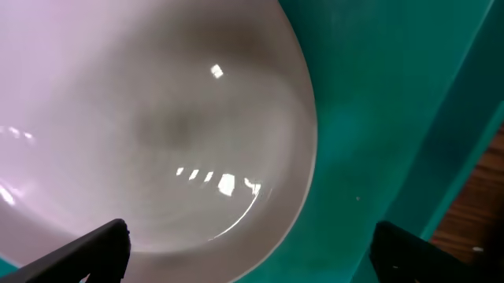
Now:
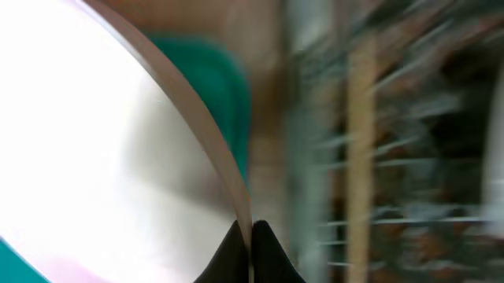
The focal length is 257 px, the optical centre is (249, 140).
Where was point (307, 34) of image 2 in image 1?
out of view
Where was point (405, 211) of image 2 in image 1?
out of view
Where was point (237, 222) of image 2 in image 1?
on the gripper
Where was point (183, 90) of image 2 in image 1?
moved
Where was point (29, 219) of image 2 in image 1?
out of view
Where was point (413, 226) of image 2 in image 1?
out of view
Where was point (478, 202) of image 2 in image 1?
out of view
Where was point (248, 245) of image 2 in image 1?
on the gripper
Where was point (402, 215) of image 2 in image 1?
out of view
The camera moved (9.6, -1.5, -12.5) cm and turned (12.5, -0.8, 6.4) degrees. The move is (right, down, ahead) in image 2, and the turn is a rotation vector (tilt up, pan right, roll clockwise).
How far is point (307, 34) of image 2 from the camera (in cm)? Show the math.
In image 1: out of view, so can't triangulate
Estimated depth: about 20.4 cm
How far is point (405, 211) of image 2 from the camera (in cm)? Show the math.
In image 1: out of view, so can't triangulate
Estimated depth: about 22.1 cm
